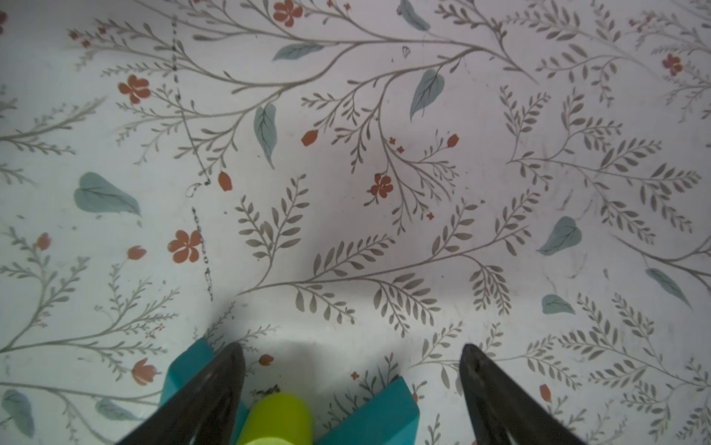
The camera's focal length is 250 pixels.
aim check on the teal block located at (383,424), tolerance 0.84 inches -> no
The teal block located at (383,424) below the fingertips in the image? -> yes
